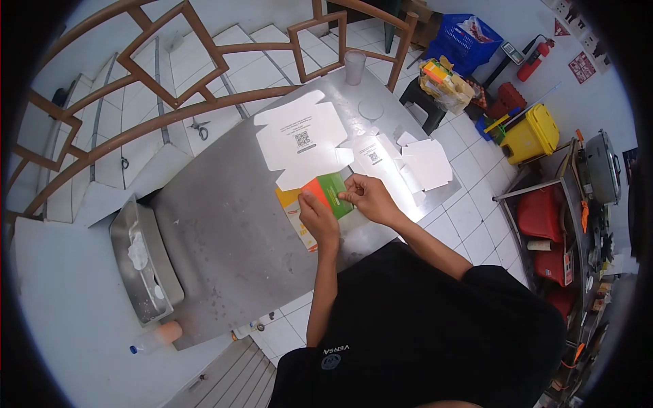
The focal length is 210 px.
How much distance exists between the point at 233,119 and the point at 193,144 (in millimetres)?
217

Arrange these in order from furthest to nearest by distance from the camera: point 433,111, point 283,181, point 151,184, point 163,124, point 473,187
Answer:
point 473,187 → point 433,111 → point 151,184 → point 163,124 → point 283,181

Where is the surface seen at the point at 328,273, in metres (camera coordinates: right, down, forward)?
(0.006, 0.136, 0.426)

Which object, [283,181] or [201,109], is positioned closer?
[283,181]

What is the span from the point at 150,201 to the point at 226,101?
0.63 meters

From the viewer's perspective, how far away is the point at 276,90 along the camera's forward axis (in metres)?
0.74

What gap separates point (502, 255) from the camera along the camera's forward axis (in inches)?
54.94

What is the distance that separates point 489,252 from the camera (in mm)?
1403

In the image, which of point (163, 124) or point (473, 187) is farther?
point (473, 187)

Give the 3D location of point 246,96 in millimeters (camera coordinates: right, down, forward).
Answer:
(-309, -439, 684)

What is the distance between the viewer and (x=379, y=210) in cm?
37.7

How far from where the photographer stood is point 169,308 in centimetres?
54.5

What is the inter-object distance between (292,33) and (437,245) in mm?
778

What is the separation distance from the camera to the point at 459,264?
34.4cm

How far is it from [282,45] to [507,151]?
2184 mm

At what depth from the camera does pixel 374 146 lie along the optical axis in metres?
0.71

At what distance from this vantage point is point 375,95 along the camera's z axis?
29.28 inches

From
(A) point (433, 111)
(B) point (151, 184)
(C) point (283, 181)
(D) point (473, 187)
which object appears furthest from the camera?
(D) point (473, 187)

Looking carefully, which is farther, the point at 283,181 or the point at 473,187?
the point at 473,187

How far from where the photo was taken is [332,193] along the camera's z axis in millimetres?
435

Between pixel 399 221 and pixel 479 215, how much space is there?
1610mm

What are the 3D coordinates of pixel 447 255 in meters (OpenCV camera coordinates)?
(0.237, 0.091, 0.349)

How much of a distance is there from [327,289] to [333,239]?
108 millimetres
